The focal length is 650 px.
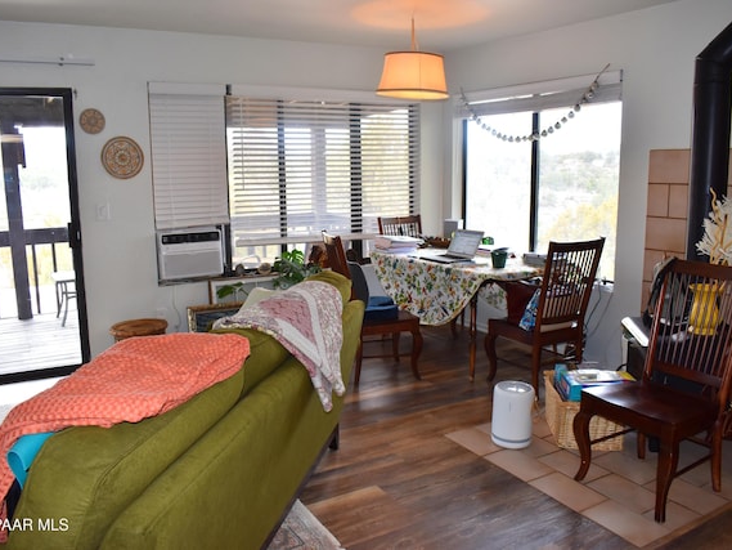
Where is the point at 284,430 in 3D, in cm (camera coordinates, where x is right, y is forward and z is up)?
(-27, 215, -51)

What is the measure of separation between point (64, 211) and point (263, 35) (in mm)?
1986

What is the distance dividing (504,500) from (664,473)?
0.66 meters

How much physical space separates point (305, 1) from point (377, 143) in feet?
6.76

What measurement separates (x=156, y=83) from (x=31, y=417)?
3.93 m

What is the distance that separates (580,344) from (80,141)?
3.69m

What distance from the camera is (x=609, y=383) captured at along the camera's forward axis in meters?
3.26

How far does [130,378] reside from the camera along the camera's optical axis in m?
1.53

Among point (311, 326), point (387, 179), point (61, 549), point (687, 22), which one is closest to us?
point (61, 549)

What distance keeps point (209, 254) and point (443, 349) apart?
198 cm

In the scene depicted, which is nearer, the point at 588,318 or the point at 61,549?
the point at 61,549

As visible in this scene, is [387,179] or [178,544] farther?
[387,179]

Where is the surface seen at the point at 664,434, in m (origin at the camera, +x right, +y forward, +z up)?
(1.17, 2.58, -0.62)

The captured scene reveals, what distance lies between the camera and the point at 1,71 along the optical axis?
170 inches

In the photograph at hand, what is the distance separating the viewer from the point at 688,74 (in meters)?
4.02

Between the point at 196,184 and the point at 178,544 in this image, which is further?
the point at 196,184

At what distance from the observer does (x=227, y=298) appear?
520 centimetres

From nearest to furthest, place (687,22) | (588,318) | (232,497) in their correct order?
(232,497)
(687,22)
(588,318)

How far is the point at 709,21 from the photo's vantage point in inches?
153

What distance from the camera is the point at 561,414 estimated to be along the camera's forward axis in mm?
3369

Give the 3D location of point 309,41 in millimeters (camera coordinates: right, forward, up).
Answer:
(-460, 5296, 1887)

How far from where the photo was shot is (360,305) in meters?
3.22

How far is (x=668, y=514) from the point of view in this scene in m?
2.76
